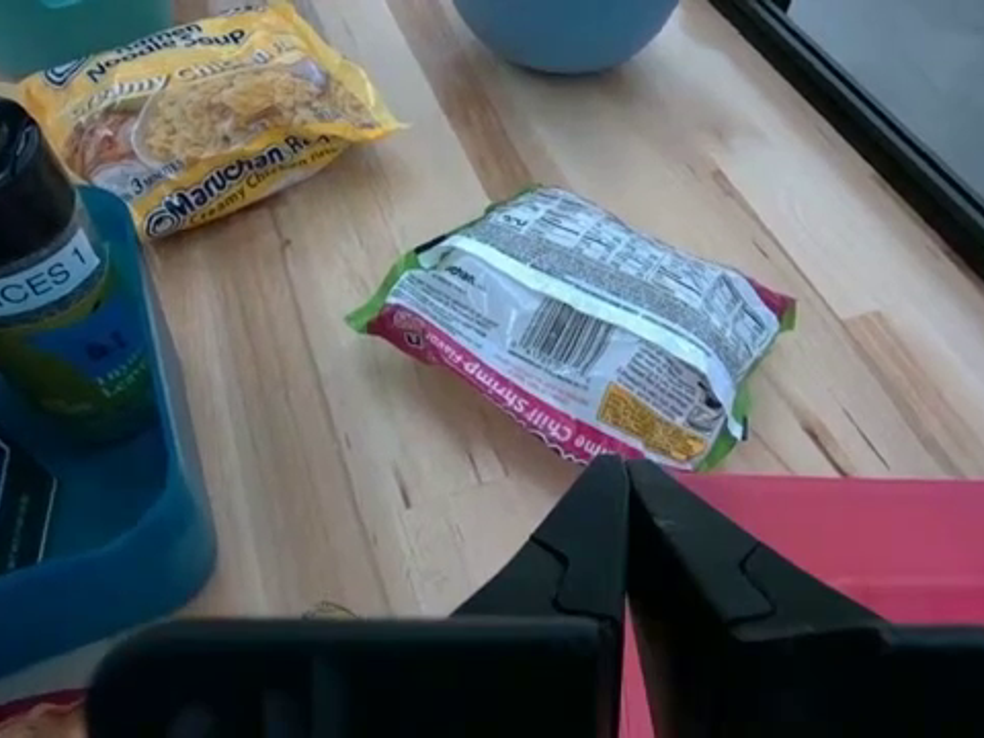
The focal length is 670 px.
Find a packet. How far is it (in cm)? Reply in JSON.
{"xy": [601, 331], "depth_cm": 23.7}
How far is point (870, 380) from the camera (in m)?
0.295
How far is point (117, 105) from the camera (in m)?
0.272
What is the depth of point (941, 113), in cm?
217.6
